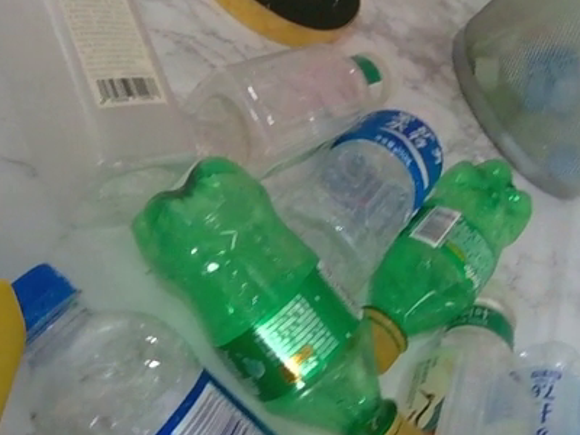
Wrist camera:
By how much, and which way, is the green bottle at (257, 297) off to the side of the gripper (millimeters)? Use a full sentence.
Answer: The lateral move that lines the hand up with the green bottle at (257, 297) is 20 millimeters to the left.
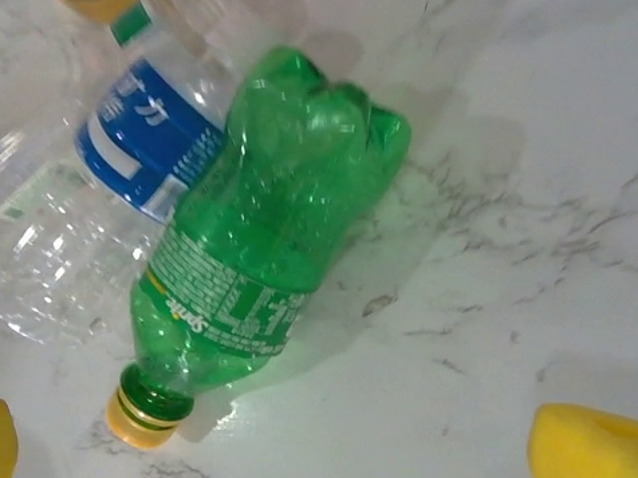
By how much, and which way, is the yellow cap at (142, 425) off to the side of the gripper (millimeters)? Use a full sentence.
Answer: The lateral move that lines the hand up with the yellow cap at (142, 425) is 51 millimeters to the left.
